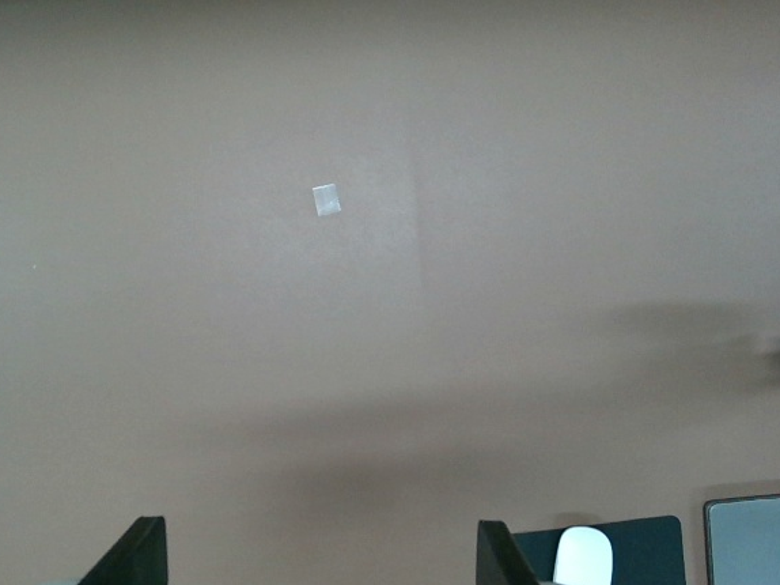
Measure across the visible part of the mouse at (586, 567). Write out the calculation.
Physical size ≈ 5.9 cm
Edges: (556, 562), (611, 571)
Size in the image = √((611 - 556)² + (571 - 562)²) = 56 px
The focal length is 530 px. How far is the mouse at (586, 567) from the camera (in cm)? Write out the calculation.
Depth = focal length · physical size / size in the image = 530 · 5.9 / 56 = 55.8 cm
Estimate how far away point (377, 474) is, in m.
0.58
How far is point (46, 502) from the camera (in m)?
0.59
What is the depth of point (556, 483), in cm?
57.1
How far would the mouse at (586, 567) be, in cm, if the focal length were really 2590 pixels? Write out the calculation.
Depth = focal length · physical size / size in the image = 2590 · 5.9 / 56 = 272.9 cm
